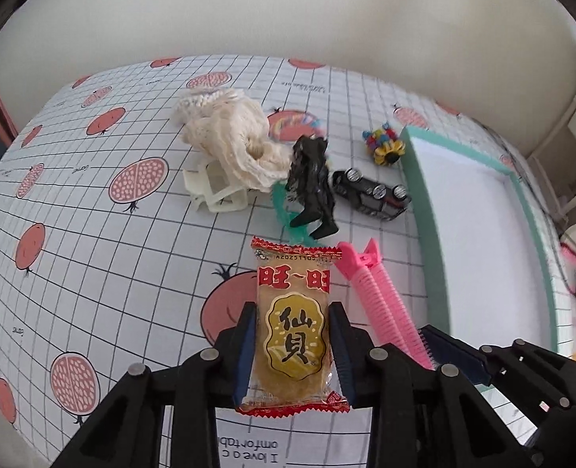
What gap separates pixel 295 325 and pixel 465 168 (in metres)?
0.328

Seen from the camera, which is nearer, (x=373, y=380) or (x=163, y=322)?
(x=373, y=380)

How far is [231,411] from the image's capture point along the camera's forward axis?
132 millimetres

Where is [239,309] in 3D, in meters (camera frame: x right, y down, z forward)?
(-0.035, 0.054, 0.168)

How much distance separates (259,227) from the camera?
201mm

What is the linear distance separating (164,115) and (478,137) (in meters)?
0.534

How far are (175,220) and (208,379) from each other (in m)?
0.161

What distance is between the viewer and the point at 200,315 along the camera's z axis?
16.3 centimetres

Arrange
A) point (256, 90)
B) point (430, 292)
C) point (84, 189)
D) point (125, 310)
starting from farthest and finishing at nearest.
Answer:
point (256, 90), point (84, 189), point (430, 292), point (125, 310)

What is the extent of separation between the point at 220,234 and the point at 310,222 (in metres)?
0.074

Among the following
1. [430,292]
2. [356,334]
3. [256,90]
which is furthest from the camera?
[256,90]

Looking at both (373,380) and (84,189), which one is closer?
(373,380)

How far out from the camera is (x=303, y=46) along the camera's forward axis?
0.386 metres

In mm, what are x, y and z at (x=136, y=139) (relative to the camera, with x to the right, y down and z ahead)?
(-188, -121, 245)

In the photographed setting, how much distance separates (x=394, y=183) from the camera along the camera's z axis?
24.1cm

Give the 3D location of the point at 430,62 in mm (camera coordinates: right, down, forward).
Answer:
(291, -361, 344)

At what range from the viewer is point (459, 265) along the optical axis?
0.650 ft

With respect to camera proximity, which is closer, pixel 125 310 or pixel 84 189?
pixel 125 310

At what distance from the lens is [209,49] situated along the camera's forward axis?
0.403m

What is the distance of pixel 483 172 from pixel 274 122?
0.315 metres

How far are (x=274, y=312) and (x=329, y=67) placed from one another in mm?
431

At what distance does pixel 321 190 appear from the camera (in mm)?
195

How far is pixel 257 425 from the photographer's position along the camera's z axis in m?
0.129
